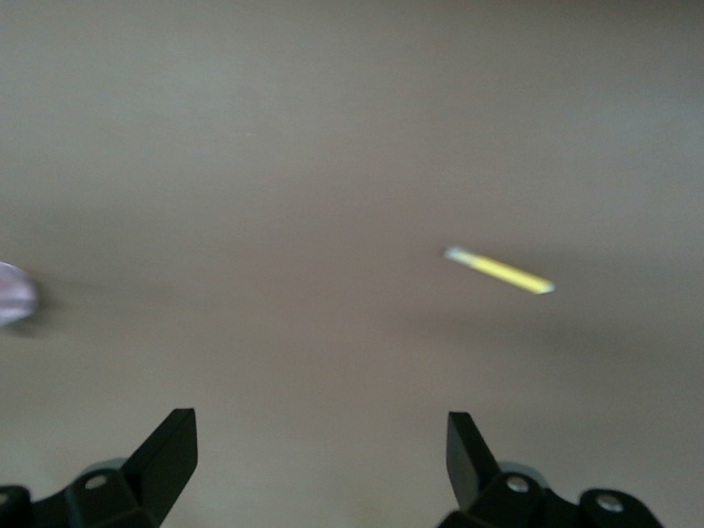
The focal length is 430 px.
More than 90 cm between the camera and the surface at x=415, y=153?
No.
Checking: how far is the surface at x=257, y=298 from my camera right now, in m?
Approximately 0.569 m.
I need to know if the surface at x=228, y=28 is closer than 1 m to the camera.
Yes.
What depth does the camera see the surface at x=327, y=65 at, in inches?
Approximately 19.5 in.
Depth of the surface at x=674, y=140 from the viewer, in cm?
Approximately 48.4 cm.
